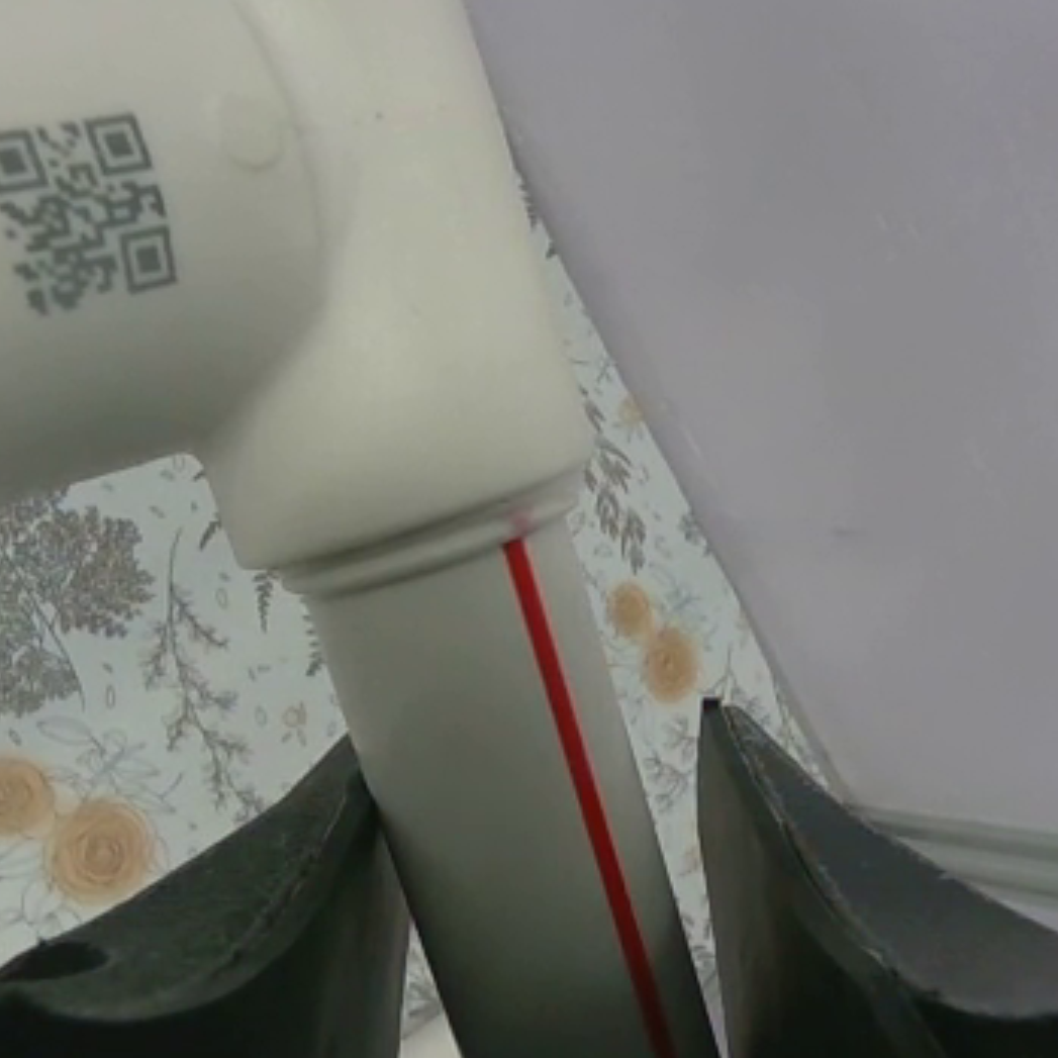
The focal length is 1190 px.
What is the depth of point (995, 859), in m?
0.67
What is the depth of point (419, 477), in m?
0.09
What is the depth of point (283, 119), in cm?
8.6
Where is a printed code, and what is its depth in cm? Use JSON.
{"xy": [74, 183], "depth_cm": 7.6}
